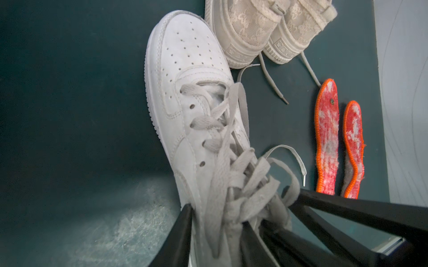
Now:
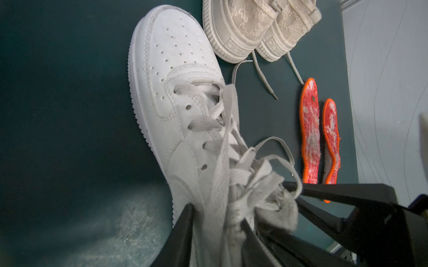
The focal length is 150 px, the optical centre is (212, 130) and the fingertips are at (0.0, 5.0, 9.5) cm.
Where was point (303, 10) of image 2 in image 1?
[315, 7]
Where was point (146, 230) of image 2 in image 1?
[143, 237]
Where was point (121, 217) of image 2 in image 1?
[119, 224]
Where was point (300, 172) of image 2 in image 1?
[313, 183]
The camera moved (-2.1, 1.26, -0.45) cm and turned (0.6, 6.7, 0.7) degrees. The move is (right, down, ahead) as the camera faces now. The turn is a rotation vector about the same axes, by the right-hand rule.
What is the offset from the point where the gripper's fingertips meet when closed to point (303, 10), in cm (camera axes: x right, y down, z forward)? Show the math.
In image 1: (315, 7)
Lens distortion: small
Without the rotation = (315, 7) rotated by (-0.6, -6.7, -0.7) degrees = (289, 17)
Shift in x = 289 − 303 = -14 px
Pixels from centre = 289 − 212 = 77 px
Depth = (focal length × move right − pixels from centre × move ahead) ÷ shift = (150 × (-2.1) − 77 × (-0.45)) ÷ (-14) = (-315 − (-34.65)) ÷ (-14) = -280.35 ÷ (-14) = 20.0 cm
Right of the camera ≈ 12.2 cm
Down from the camera ≈ -15.1 cm
Offset = (right, down, depth) − fingertips = (12.2, -15.1, 20.0) − (0.0, 5.0, 9.5) = (12.2, -20.1, 10.5) cm
Would the fingertips close on that exact spot? no
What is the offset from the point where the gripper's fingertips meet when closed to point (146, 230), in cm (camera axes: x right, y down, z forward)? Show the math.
In image 1: (143, 237)
Lens distortion: small
Without the rotation = (143, 237) rotated by (-0.6, -6.7, -0.7) degrees = (121, 247)
Shift in x = 121 − 146 = -25 px
Pixels from centre = 121 − 212 = -91 px
Depth = (focal length × move right − pixels from centre × move ahead) ÷ shift = (150 × (-2.1) − (-91) × (-0.45)) ÷ (-25) = (-315 − 40.95) ÷ (-25) = -355.95 ÷ (-25) = 14.2 cm
Right of the camera ≈ -6.3 cm
Down from the camera ≈ 8.9 cm
Offset = (right, down, depth) − fingertips = (-6.3, 8.9, 14.2) − (0.0, 5.0, 9.5) = (-6.3, 3.9, 4.7) cm
Would the fingertips close on that exact spot? no
